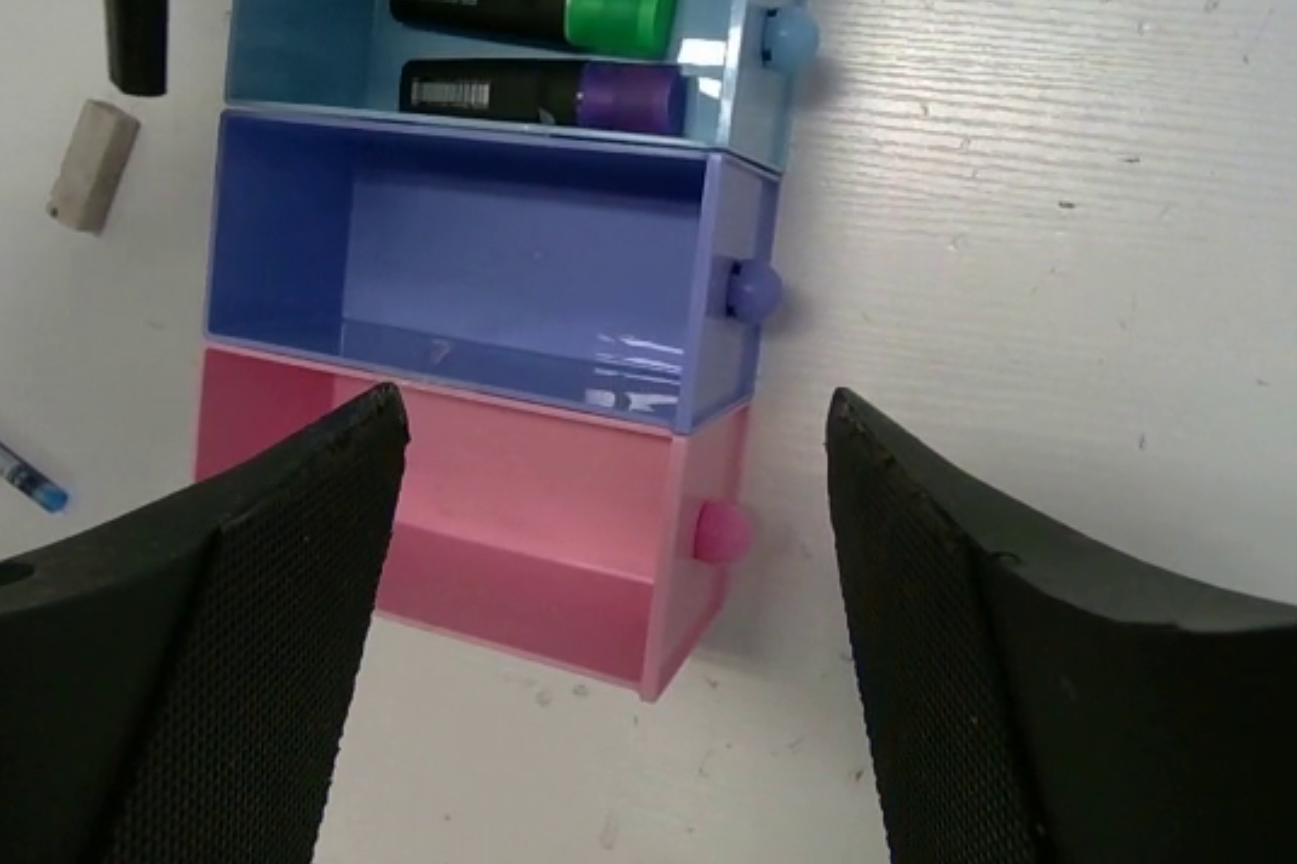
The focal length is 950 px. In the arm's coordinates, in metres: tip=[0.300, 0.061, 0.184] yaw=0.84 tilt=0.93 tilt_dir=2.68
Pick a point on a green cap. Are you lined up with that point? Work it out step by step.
Green cap: pixel (618, 10)
Where the gripper would land if it went straight down: (811, 351)
Error right in the image ≈ -0.059 m
Error up in the image ≈ 0.109 m
Image right, in the arm's axes = (cos(yaw), sin(yaw)) = (cos(0.84), sin(0.84)) = (0.667, 0.745)
Image up, in the arm's axes = (-sin(yaw), cos(yaw)) = (-0.745, 0.667)
Move = error right × image right + error up × image up = -0.059 × (0.667, 0.745) + 0.109 × (-0.745, 0.667) = (-0.121, 0.029) m
Goal = tip + move = (0.300, 0.061) + (-0.121, 0.029) = (0.179, 0.090) m
Distance to move = √((-0.121)² + 0.029²) = 0.124 m
Lined up (within 0.02 m)? 0.124 ≥ 0.02, so no
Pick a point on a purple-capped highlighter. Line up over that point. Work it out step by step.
Purple-capped highlighter: pixel (601, 95)
Where the gripper would land if it went straight down: (811, 351)
Error right in the image ≈ -0.065 m
Error up in the image ≈ 0.083 m
Image right, in the arm's axes = (cos(yaw), sin(yaw)) = (cos(0.84), sin(0.84)) = (0.667, 0.745)
Image up, in the arm's axes = (-sin(yaw), cos(yaw)) = (-0.745, 0.667)
Move = error right × image right + error up × image up = -0.065 × (0.667, 0.745) + 0.083 × (-0.745, 0.667) = (-0.105, 0.007) m
Goal = tip + move = (0.300, 0.061) + (-0.105, 0.007) = (0.195, 0.068) m
Distance to move = √((-0.105)² + 0.007²) = 0.105 m
Already lined up (within 0.02 m)? 0.105 ≥ 0.02, so no
